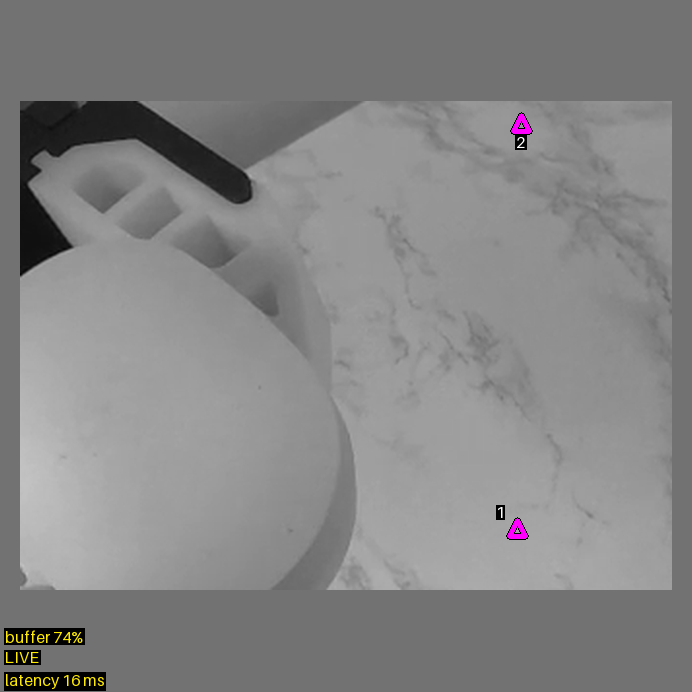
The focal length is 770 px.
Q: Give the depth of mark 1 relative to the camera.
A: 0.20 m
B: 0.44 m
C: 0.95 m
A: B
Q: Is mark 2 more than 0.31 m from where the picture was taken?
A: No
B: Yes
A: B
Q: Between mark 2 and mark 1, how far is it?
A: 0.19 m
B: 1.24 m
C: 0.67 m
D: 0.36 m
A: D
